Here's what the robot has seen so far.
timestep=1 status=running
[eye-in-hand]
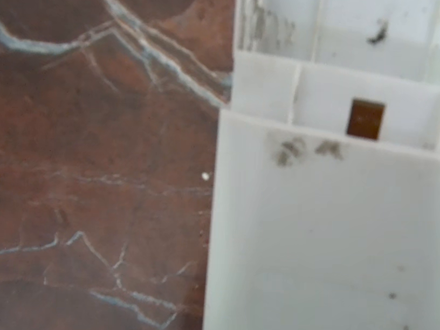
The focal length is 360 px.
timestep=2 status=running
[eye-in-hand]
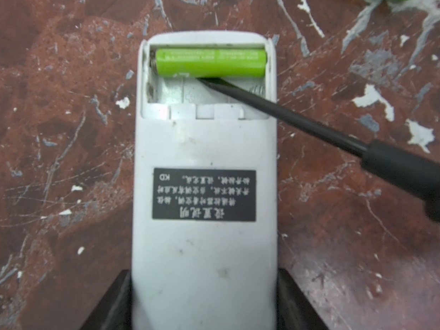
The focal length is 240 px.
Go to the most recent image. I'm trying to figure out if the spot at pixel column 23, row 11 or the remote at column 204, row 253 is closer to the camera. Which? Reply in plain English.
It's the remote at column 204, row 253.
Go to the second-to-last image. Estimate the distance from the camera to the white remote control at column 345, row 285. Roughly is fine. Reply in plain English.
7 centimetres from the camera.
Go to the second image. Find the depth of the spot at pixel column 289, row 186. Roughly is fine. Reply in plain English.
Its depth is about 10 centimetres.
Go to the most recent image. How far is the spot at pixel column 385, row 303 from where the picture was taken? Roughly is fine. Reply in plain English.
I'd say 10 centimetres.
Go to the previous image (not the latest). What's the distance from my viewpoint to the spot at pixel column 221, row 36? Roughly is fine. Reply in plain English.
Roughly 8 centimetres.
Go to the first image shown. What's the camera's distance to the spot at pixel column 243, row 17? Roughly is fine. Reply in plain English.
Looks like 7 centimetres.
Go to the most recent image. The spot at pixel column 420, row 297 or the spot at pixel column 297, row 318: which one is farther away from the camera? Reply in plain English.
The spot at pixel column 420, row 297, by depth.
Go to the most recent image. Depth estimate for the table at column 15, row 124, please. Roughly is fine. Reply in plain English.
11 centimetres or so.
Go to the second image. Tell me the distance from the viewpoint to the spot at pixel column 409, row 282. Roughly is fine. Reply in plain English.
Its depth is about 10 centimetres.
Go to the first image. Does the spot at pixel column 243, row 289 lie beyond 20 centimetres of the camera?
Nope
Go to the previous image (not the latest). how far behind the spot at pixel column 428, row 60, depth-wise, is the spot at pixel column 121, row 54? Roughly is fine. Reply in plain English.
Roughly 3 centimetres.
